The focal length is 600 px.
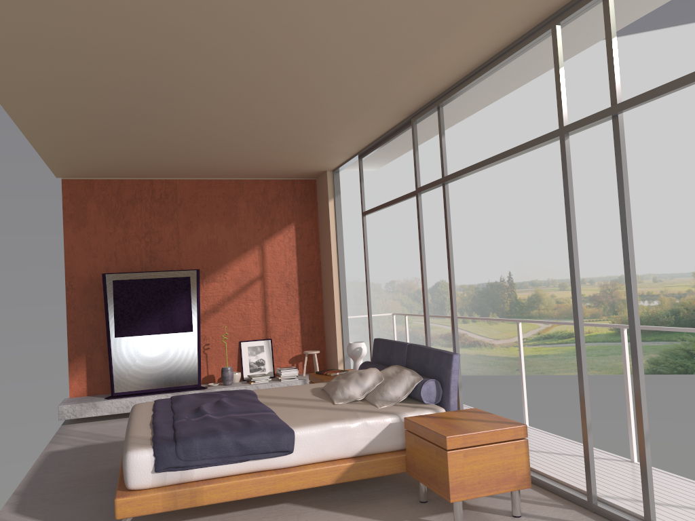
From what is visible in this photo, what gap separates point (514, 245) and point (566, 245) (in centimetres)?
193

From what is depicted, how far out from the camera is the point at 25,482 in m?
5.08

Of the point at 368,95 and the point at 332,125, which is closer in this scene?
the point at 368,95

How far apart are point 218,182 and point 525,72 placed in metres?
4.94

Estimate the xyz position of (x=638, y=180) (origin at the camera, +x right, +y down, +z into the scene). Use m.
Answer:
(10.82, -2.97, 22.39)

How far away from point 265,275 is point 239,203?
3.62 feet

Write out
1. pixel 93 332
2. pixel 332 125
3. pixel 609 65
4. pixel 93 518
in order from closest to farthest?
1. pixel 609 65
2. pixel 93 518
3. pixel 332 125
4. pixel 93 332

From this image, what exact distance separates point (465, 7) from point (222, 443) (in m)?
3.12

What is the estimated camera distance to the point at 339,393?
490cm

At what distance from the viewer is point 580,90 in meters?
23.2

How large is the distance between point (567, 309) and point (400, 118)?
754 inches

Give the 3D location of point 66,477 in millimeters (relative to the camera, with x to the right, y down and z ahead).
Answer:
(-2418, 1864, 5174)

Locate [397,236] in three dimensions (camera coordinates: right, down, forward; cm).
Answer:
(213, -103, 2574)

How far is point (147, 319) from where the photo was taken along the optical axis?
7.77 metres

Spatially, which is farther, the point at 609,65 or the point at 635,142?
the point at 635,142

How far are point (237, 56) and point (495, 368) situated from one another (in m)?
21.8

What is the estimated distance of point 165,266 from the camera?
829cm

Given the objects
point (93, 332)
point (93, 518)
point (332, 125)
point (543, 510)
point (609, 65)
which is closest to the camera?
point (609, 65)

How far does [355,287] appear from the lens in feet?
86.5

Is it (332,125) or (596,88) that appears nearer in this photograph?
(332,125)

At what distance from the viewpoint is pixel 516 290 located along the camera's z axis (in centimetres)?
2389

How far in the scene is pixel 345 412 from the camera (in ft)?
14.5

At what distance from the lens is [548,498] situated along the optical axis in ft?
13.2
